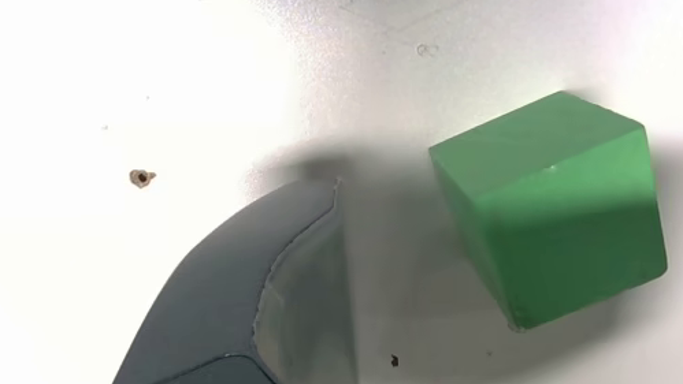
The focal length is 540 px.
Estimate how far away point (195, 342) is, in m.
0.078
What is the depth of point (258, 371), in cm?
7.2
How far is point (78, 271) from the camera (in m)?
0.156
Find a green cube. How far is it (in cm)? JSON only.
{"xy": [549, 185], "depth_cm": 11.5}
